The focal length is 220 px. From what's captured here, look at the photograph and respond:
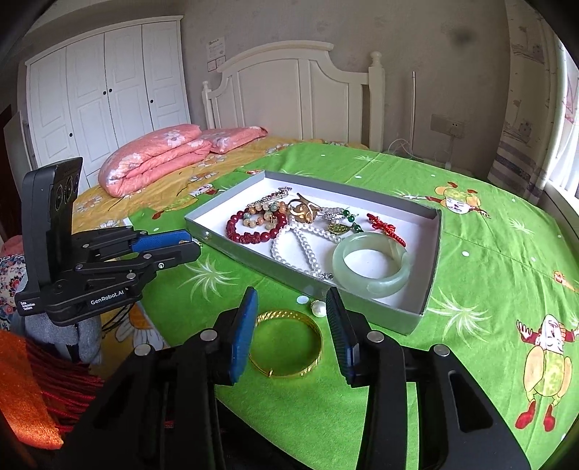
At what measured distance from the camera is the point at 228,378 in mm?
62

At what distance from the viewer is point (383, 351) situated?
0.215 ft

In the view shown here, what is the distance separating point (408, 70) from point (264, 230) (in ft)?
3.83

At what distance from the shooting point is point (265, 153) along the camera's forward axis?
121.9 centimetres

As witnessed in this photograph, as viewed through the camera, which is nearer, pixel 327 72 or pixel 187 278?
pixel 187 278

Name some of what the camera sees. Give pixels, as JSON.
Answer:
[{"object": "wide gold open bangle", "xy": [286, 344]}, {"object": "green printed bedsheet", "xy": [489, 254]}]

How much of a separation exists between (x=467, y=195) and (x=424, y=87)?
0.88 metres

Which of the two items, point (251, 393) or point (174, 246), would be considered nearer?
point (251, 393)

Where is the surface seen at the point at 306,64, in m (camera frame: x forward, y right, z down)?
(1.054, 0.100, -1.027)

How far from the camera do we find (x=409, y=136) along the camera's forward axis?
99.0 cm

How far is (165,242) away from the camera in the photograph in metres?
0.19

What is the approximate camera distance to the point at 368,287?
0.18m

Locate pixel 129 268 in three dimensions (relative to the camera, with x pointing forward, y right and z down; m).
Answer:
(0.130, -0.115, 0.024)

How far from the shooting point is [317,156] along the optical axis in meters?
0.53

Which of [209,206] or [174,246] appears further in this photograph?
[209,206]

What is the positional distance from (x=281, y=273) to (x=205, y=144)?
135.3 cm

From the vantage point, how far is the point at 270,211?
0.963 feet

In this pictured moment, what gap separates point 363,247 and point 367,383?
18.3cm
